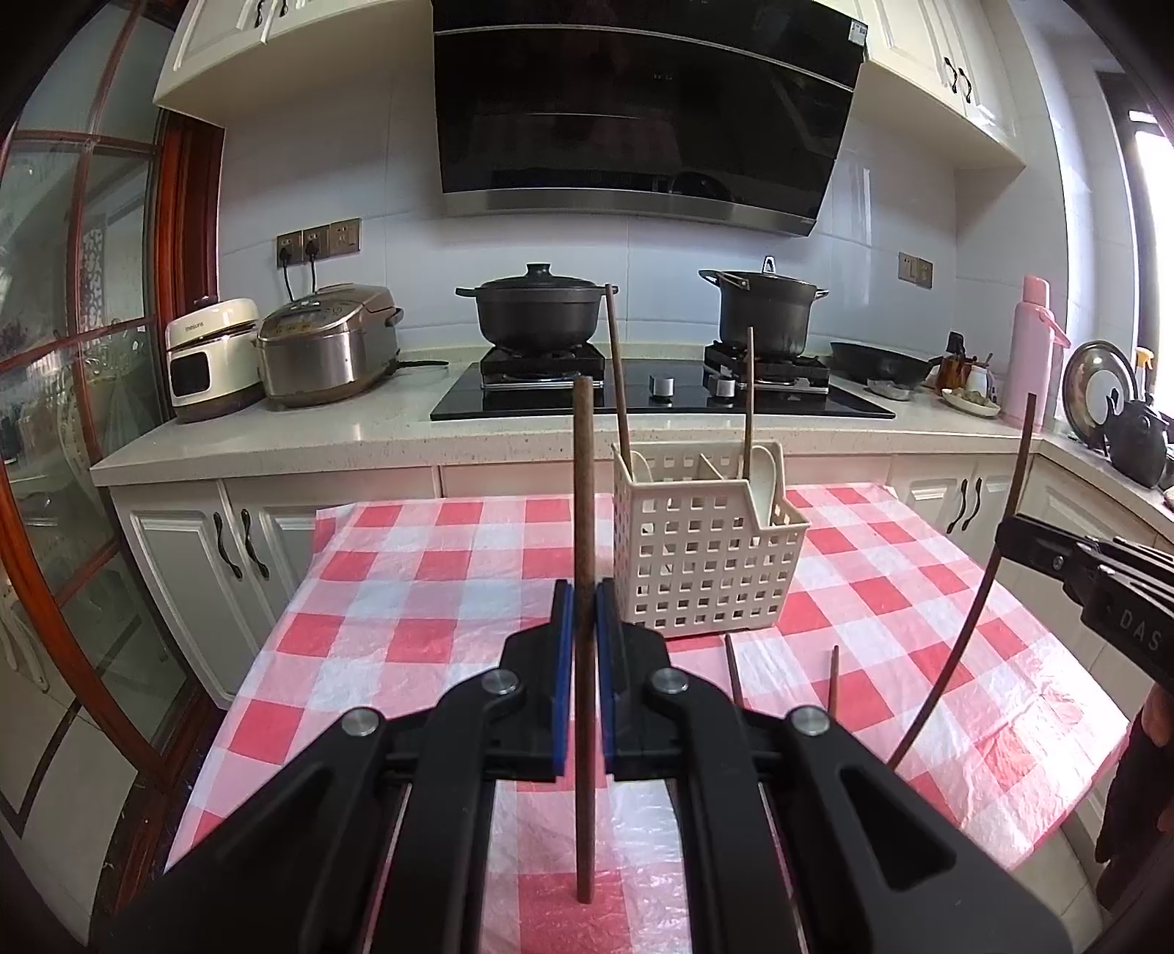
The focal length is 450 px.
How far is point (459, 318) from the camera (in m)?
1.050
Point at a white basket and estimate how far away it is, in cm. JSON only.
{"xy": [706, 544], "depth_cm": 31.9}
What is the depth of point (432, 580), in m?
0.436
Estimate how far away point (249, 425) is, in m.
0.650
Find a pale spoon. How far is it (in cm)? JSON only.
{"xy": [765, 478], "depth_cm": 37.3}
